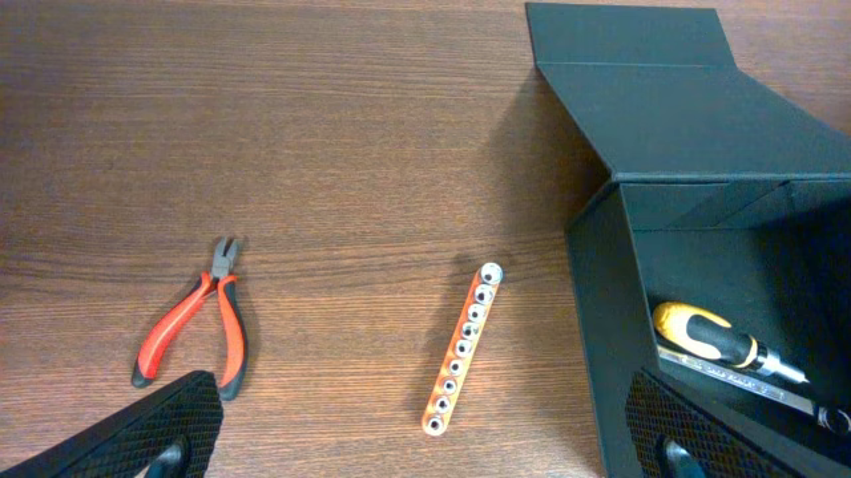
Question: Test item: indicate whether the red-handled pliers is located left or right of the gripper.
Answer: Left

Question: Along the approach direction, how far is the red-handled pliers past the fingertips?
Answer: 18 centimetres

